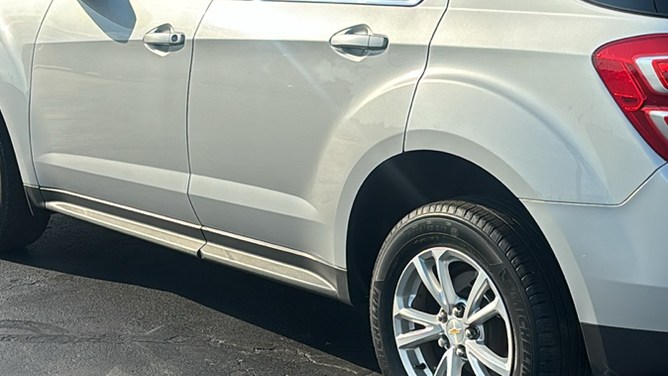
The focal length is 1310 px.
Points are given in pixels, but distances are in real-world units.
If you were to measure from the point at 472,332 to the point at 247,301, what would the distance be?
1751 millimetres

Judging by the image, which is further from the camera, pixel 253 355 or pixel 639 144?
pixel 253 355

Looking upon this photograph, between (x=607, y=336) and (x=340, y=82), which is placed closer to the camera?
(x=607, y=336)

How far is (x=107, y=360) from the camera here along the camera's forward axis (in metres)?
4.75

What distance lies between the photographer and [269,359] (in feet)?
15.4

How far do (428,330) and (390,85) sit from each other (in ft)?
2.41

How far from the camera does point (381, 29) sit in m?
3.95

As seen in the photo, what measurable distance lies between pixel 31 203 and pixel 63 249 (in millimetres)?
524

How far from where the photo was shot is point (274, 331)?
5001 mm

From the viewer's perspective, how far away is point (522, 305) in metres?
3.54

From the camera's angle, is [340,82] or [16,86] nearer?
[340,82]

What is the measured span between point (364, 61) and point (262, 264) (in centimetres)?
92

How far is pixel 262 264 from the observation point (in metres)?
4.55

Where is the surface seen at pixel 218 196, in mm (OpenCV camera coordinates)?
(-392, 29, 4606)

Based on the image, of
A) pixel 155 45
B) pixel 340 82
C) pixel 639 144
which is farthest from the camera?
pixel 155 45

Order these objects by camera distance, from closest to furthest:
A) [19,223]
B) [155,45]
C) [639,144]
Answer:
[639,144]
[155,45]
[19,223]

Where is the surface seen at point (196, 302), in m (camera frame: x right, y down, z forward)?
(-0.54, 0.45, 5.38)

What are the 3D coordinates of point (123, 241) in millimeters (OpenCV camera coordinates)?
(-971, 246, 6315)

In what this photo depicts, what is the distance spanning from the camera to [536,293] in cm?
351

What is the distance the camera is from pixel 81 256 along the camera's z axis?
19.9ft

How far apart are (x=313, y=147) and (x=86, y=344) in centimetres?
130

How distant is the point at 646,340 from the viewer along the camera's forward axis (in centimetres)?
335

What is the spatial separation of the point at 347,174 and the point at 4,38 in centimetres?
223
